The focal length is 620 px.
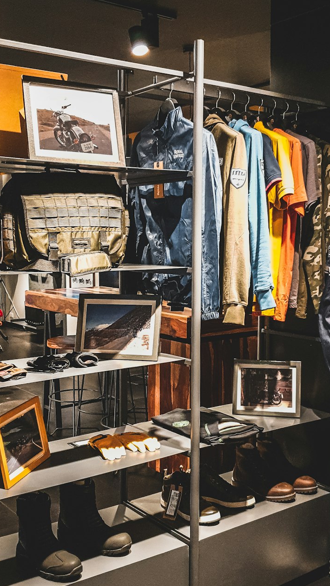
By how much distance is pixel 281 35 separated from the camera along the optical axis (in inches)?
129

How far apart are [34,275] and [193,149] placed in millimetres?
9304

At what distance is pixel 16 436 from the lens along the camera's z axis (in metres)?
2.24

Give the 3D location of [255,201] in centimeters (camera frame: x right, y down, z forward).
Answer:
(39, -39, 266)

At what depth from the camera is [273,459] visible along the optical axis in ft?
9.99

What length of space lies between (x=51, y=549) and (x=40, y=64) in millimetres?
4543

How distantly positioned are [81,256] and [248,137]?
993mm

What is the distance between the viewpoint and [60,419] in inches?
205

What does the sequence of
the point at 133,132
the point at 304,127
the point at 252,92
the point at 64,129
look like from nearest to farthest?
the point at 64,129 → the point at 252,92 → the point at 304,127 → the point at 133,132

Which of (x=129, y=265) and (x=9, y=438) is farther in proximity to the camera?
(x=129, y=265)

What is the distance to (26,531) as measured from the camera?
7.52 ft

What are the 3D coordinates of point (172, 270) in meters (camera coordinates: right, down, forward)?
(0.03, -0.09, 2.47)

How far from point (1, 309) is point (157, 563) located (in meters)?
10.0

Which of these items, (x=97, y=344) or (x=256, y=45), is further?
(x=256, y=45)

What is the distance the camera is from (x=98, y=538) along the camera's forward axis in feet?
7.89

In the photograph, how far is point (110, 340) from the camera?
2494 millimetres

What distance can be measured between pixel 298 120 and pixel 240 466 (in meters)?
1.73

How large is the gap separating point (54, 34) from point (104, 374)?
102 inches

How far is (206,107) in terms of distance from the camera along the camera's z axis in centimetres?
292

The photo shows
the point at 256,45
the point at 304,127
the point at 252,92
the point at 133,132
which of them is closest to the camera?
the point at 252,92

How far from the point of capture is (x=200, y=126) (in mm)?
2325

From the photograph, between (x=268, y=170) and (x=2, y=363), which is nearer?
(x=2, y=363)

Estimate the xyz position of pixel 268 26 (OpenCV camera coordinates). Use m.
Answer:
(0.71, -1.83, 4.30)
